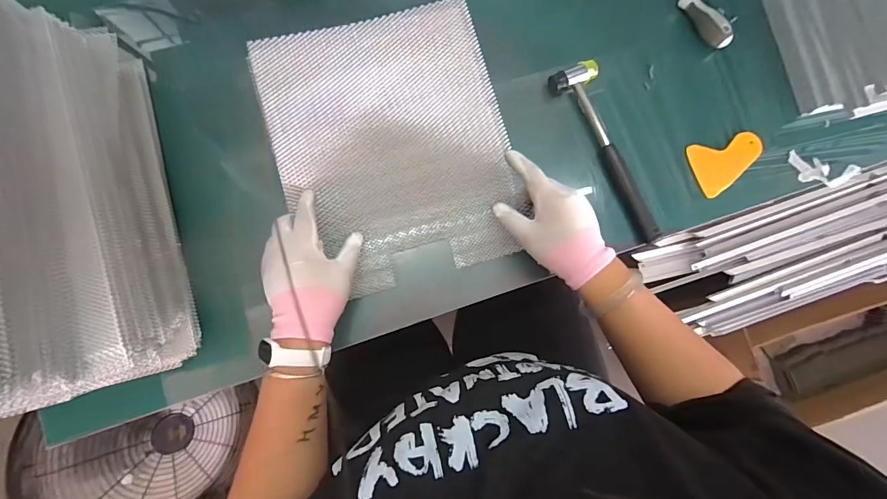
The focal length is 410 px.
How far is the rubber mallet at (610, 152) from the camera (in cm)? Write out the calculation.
Edge pixels: (577, 62), (645, 242)
Physical size ≈ 24.3 cm
Apparent size = sqrt((645 - 577)^2 + (242 - 62)^2) = 192 px
Distance from the camera = focal length * physical size / apparent size = 410 * 24.3 / 192 = 51.9 cm
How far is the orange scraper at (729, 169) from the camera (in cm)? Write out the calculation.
Edge pixels: (691, 171), (763, 146)
Physical size ≈ 10.0 cm
Apparent size = sqrt((763 - 691)^2 + (171 - 146)^2) = 76 px
Distance from the camera = focal length * physical size / apparent size = 410 * 10.0 / 76 = 53.9 cm
